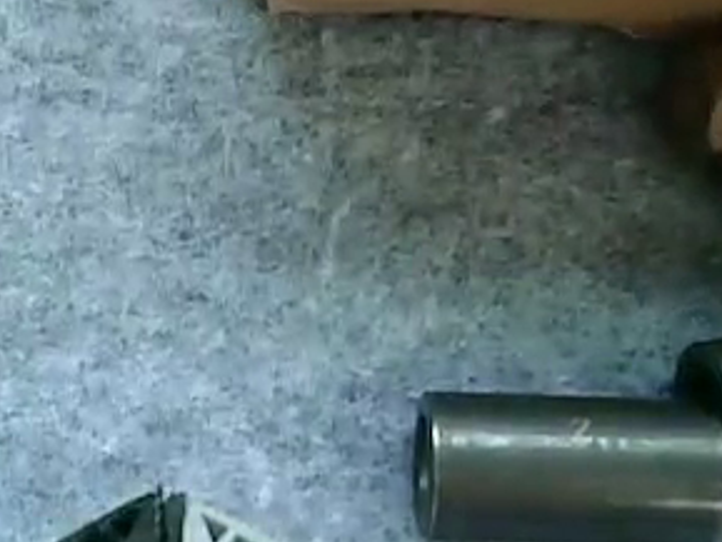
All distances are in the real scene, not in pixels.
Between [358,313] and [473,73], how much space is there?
37 millimetres

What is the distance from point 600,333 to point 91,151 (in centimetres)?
7.0

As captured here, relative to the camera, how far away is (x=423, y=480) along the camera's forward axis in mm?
132

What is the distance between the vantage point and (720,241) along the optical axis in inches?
5.97

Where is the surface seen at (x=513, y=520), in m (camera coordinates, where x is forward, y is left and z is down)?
(0.127, -0.017, 0.028)

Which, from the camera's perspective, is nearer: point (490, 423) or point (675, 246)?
point (490, 423)

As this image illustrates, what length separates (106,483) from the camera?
5.35 inches

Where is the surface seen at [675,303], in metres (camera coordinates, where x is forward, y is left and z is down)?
(0.149, -0.040, 0.004)

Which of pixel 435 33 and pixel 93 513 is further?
pixel 435 33

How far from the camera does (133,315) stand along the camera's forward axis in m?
0.14

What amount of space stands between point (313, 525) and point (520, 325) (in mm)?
37

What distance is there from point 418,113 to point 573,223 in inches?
0.98

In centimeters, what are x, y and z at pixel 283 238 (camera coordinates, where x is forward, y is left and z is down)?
(14.7, 1.0, -0.4)

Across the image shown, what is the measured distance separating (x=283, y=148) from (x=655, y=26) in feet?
0.17

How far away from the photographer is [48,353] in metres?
0.14

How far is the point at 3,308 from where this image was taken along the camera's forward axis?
0.14 metres

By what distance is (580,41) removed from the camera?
0.16 meters

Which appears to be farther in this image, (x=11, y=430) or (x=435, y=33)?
(x=435, y=33)

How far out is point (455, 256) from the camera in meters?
0.15

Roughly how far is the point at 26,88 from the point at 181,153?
0.92 inches

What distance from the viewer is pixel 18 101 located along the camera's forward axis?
150 millimetres
